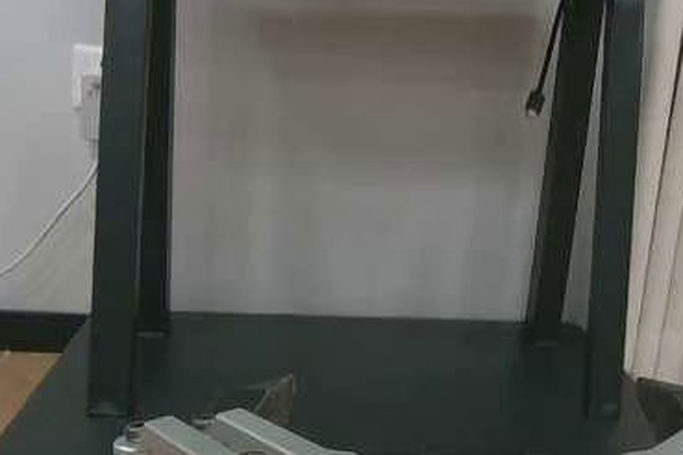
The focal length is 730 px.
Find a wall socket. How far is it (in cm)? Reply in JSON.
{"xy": [84, 54], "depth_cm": 93.6}
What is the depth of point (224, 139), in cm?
99.1
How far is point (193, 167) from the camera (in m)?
0.993
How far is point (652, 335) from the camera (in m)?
0.974
